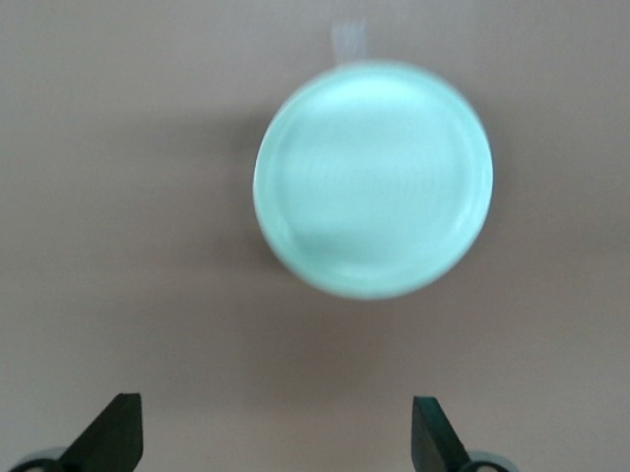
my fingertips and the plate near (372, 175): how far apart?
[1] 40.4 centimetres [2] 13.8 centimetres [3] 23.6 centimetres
3
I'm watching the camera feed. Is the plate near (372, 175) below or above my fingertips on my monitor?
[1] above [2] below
1
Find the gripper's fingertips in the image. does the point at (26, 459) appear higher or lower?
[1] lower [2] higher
1
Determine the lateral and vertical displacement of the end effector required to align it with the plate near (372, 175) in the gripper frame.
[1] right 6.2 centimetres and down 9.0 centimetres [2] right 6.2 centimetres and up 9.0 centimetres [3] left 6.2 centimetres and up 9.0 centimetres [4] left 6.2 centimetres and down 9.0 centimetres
2
